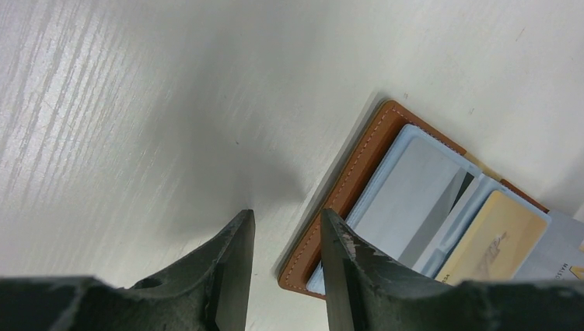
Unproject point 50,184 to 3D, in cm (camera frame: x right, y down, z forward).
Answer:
(-8.7, 0.7, 12.0)

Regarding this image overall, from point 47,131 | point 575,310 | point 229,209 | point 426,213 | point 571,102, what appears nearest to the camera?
point 575,310

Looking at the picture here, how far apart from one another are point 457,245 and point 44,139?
201 millimetres

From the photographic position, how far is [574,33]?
18.3cm

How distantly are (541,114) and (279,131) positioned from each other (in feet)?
0.52

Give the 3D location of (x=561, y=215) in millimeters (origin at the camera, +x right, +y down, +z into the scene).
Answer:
(179, 33, 221)

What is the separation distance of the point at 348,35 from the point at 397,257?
0.11 metres

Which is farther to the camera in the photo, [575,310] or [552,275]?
[552,275]

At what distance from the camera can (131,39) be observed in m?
0.12

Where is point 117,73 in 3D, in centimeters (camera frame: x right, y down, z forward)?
(-6.1, -3.2, 11.7)

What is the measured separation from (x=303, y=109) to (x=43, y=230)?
11.2 centimetres

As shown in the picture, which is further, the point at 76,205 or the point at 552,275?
the point at 552,275

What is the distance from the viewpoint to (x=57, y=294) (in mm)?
32

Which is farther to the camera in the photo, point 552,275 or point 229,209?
point 552,275

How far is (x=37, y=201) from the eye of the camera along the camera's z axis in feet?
0.40

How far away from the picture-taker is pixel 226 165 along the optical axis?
14.0 centimetres

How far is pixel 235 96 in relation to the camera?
133mm

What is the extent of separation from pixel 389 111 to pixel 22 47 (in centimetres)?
13.8

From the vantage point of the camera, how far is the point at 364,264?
84mm

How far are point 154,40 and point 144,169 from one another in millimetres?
48

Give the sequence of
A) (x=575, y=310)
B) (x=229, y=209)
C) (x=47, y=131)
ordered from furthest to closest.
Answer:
(x=229, y=209) → (x=47, y=131) → (x=575, y=310)

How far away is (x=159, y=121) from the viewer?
126mm

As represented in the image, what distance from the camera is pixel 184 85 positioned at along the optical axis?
0.412 ft
